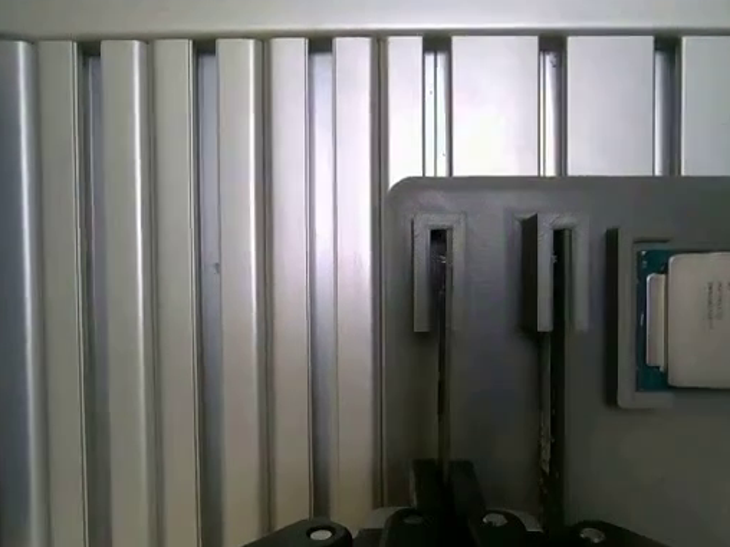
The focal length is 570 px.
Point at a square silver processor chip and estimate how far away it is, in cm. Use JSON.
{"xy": [726, 296], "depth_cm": 17.4}
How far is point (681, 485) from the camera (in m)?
0.189
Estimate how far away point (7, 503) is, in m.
0.198
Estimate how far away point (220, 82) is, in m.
0.194
